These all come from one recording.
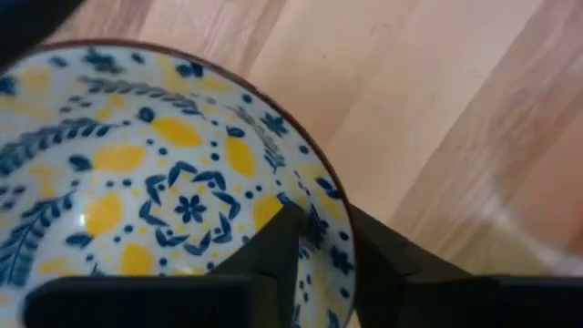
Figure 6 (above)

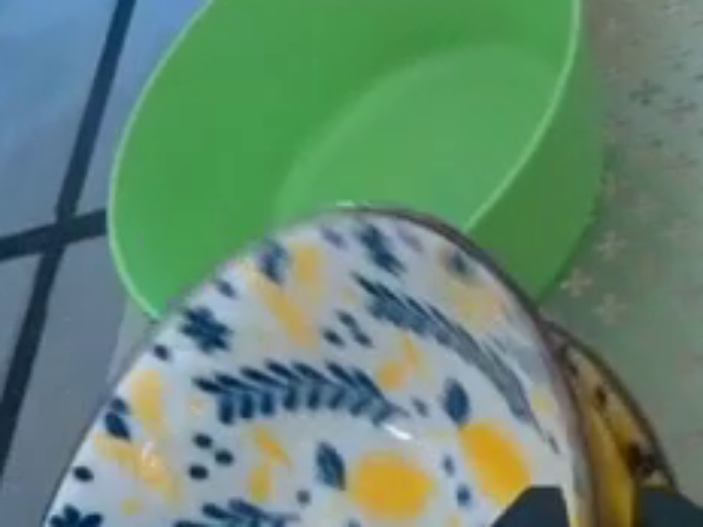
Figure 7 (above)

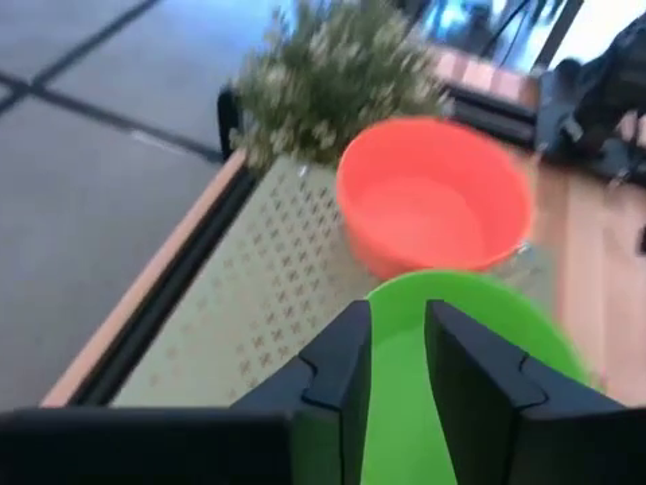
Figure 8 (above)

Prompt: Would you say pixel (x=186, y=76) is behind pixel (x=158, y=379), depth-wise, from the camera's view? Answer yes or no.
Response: Yes

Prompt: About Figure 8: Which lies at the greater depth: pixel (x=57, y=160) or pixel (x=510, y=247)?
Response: pixel (x=57, y=160)

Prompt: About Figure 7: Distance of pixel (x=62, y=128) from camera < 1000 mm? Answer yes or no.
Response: No

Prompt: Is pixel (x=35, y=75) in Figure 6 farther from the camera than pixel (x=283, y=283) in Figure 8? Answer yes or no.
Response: No

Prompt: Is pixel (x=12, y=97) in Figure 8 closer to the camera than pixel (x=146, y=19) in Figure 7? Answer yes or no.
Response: Yes

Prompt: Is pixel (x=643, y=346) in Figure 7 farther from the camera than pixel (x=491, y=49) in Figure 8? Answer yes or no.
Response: No

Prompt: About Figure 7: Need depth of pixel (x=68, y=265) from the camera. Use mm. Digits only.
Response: 1915

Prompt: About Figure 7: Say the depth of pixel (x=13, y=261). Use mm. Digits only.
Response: 2025

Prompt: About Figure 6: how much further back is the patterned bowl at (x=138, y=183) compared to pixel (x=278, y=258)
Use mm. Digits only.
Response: 44

